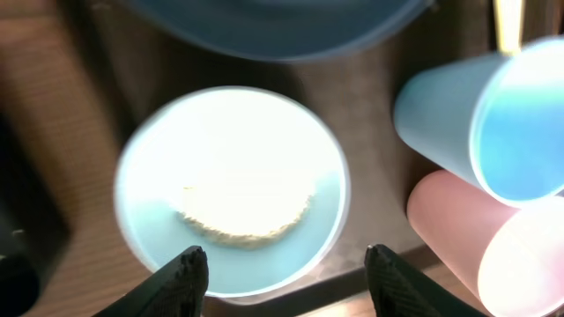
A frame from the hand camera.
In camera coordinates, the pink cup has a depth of 15 centimeters.
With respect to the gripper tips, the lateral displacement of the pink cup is 11 centimeters right.
